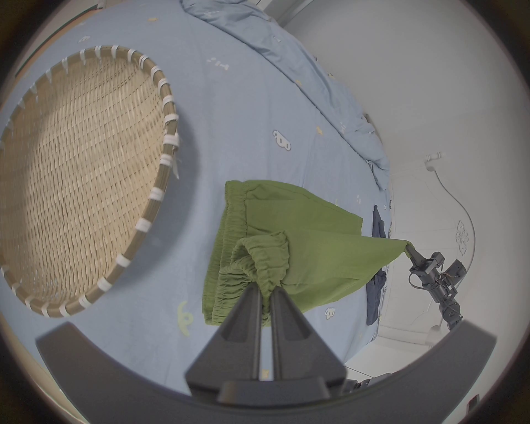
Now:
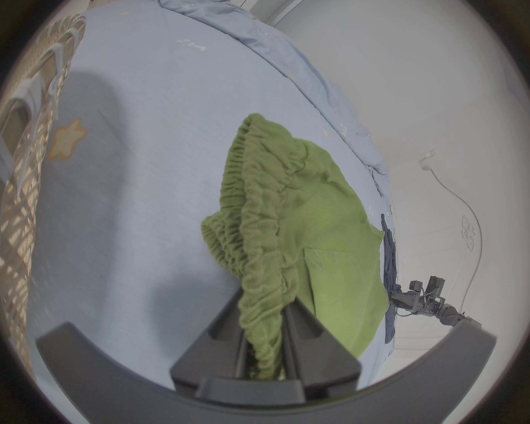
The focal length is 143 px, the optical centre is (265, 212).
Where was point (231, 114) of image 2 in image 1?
[246, 126]
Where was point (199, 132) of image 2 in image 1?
[228, 139]
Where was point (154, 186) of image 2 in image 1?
[209, 168]
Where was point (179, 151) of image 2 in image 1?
[219, 151]
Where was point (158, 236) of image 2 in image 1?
[210, 190]
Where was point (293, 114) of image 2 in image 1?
[292, 119]
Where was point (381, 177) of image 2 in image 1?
[382, 172]
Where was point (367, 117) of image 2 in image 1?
[380, 112]
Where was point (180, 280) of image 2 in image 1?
[218, 211]
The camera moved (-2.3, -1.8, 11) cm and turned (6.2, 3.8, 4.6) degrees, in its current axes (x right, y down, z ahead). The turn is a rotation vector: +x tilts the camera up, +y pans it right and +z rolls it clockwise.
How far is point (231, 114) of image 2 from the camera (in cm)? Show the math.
In image 1: (246, 126)
Lens distortion: too large to triangulate
Estimated depth ≈ 13.6 cm
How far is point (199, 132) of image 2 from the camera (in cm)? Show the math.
In image 1: (228, 139)
Lens distortion: too large to triangulate
Estimated depth ≈ 10.8 cm
